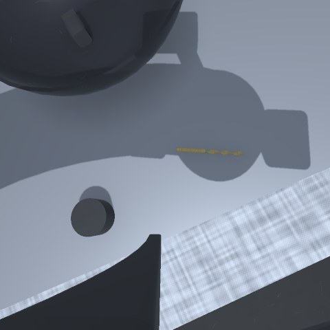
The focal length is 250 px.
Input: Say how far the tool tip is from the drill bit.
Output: 119 mm, roughly.
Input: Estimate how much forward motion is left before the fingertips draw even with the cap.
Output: Approx. 94 mm.
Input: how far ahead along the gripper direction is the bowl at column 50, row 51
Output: 190 mm along the approach axis.
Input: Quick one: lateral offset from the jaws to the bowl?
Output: Maybe 148 mm left.
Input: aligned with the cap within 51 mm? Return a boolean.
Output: false
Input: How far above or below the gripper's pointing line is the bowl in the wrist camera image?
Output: The bowl is 85 mm up.
